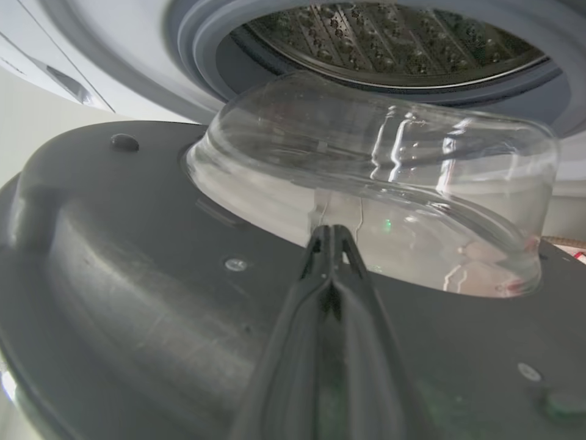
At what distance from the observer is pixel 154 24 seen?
197mm

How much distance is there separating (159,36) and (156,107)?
16.5cm

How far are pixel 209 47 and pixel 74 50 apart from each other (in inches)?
4.19

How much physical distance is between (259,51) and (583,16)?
0.996 feet

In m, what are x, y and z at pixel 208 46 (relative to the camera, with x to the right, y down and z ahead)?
(-0.058, -0.119, 0.213)

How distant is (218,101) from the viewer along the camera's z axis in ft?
1.18

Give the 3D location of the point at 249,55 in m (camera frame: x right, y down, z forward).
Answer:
(-0.047, -0.179, 0.333)

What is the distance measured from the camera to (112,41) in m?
0.23

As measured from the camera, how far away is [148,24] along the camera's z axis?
19.8 centimetres

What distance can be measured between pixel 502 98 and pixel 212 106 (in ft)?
1.07

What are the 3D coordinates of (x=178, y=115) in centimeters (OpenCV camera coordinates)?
(-14.1, -12.9, 38.7)

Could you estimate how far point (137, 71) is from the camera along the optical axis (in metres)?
0.30

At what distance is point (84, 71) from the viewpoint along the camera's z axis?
0.28 metres

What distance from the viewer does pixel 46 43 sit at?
0.757 feet

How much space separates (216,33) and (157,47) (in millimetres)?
71

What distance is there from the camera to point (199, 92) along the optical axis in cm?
33.8

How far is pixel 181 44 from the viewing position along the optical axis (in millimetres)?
217

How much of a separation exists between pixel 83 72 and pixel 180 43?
124 millimetres
